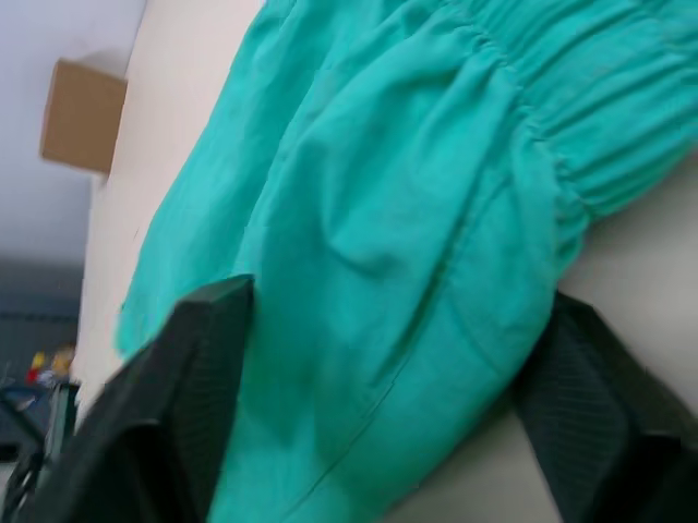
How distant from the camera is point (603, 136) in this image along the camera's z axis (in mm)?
64

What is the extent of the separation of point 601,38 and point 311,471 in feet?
0.330

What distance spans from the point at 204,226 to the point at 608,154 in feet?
0.399

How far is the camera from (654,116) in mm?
61

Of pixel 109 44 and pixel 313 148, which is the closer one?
pixel 313 148

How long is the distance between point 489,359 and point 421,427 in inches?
0.79

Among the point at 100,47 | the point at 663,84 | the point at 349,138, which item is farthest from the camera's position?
the point at 100,47

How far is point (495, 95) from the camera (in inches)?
2.90

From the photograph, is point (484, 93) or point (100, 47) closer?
point (484, 93)

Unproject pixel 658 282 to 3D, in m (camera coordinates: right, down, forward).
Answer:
(0.049, 0.004, 0.067)

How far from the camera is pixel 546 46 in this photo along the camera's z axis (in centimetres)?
6.9

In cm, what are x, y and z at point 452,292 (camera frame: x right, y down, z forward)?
(1.8, 0.6, 7.7)

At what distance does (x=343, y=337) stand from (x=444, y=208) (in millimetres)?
36

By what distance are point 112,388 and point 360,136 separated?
0.065m

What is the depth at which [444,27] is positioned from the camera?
8.1cm

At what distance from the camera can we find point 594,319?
6.9 cm

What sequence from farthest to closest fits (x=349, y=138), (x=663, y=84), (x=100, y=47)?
(x=100, y=47)
(x=349, y=138)
(x=663, y=84)

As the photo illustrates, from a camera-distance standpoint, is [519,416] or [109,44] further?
[109,44]

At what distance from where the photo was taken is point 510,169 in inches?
2.80

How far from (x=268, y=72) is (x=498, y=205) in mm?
100

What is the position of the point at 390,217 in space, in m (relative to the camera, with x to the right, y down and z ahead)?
(0.008, -0.008, 0.085)

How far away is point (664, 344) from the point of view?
6.7 centimetres

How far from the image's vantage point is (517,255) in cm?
7.1
